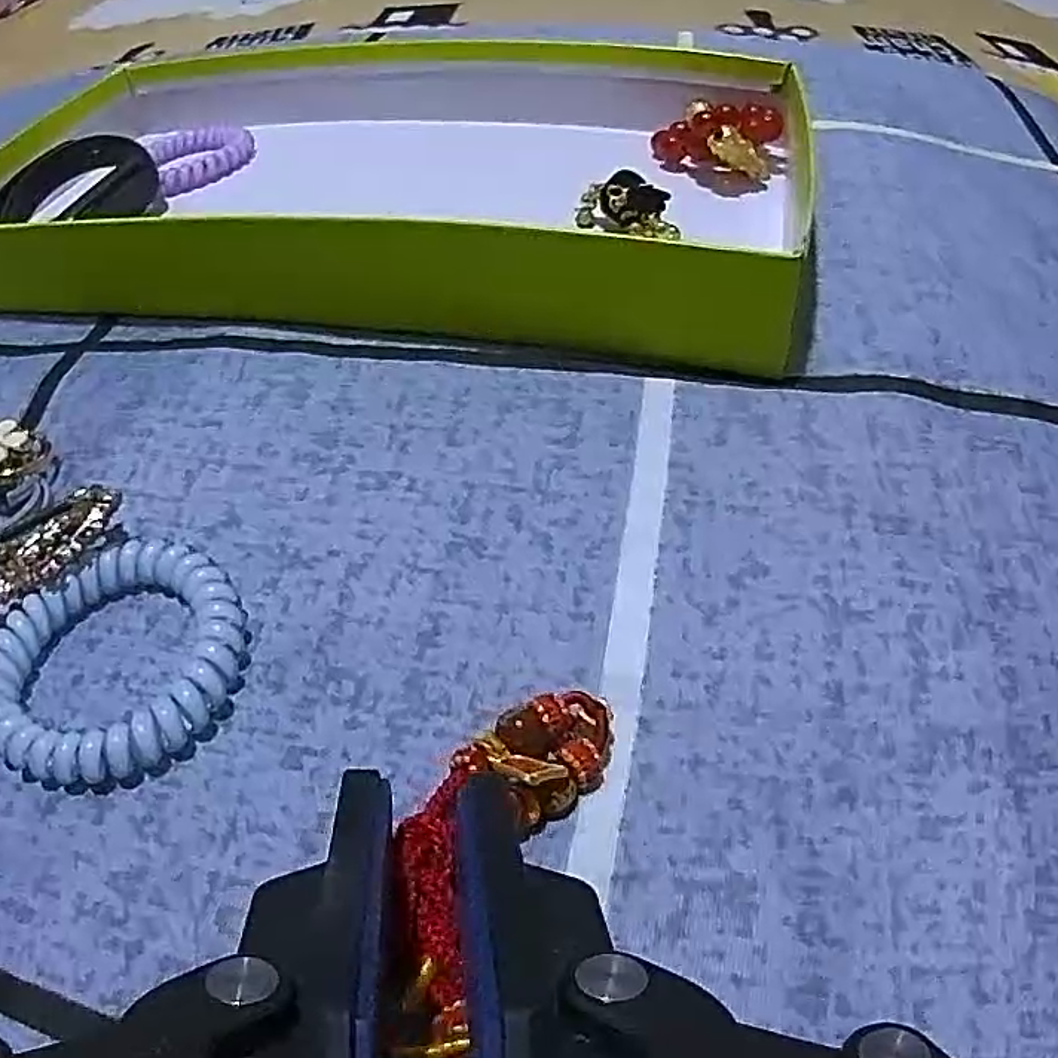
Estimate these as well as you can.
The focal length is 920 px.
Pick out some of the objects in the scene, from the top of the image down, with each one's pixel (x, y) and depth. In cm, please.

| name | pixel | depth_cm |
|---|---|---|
| red beaded bracelet | [734, 138] | 25.2 |
| purple coil hair tie | [196, 158] | 32.8 |

